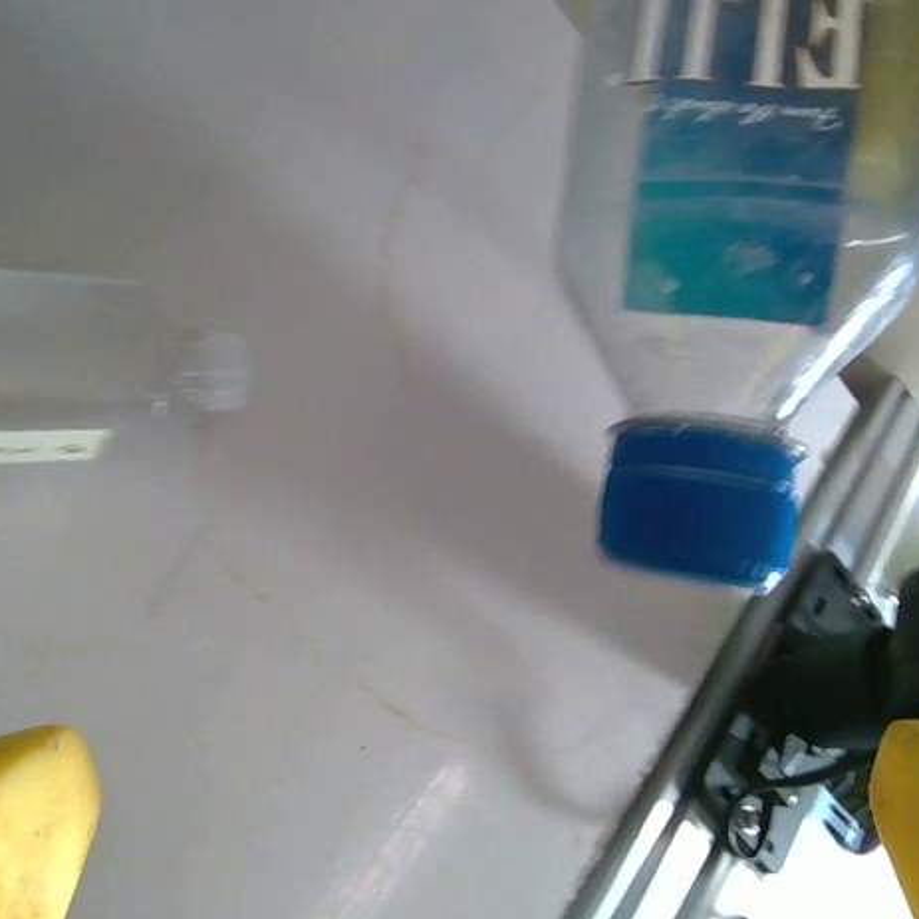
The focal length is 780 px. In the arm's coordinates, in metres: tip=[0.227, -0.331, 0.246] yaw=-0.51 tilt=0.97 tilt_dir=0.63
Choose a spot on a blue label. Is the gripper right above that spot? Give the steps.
Blue label: pixel (753, 78)
Where the gripper would land: (149, 794)
Error right in the image ≈ 0.024 m
Error up in the image ≈ 0.089 m
Image right, in the arm's axes = (cos(yaw), sin(yaw)) = (cos(-0.51), sin(-0.51)) = (0.873, -0.488)
Image up, in the arm's axes = (-sin(yaw), cos(yaw)) = (0.488, 0.873)
Move = error right × image right + error up × image up = 0.024 × (0.873, -0.488) + 0.089 × (0.488, 0.873) = (0.064, 0.066) m
Target = tip + move = (0.227, -0.331) + (0.064, 0.066) = (0.291, -0.265) m
Length of the move = √(0.064² + 0.066²) = 0.092 m
Lined up (within 0.02 m)? 0.092 ≥ 0.02, so no
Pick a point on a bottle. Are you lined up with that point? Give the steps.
Bottle: pixel (757, 137)
Where the gripper would land: (149, 794)
Error right in the image ≈ 0.025 m
Error up in the image ≈ 0.082 m
Image right, in the arm's axes = (cos(yaw), sin(yaw)) = (cos(-0.51), sin(-0.51)) = (0.873, -0.488)
Image up, in the arm's axes = (-sin(yaw), cos(yaw)) = (0.488, 0.873)
Move = error right × image right + error up × image up = 0.025 × (0.873, -0.488) + 0.082 × (0.488, 0.873) = (0.062, 0.059) m
Target = tip + move = (0.227, -0.331) + (0.062, 0.059) = (0.289, -0.272) m
Length of the move = √(0.062² + 0.059²) = 0.086 m
Lined up (within 0.02 m)? 0.086 ≥ 0.02, so no
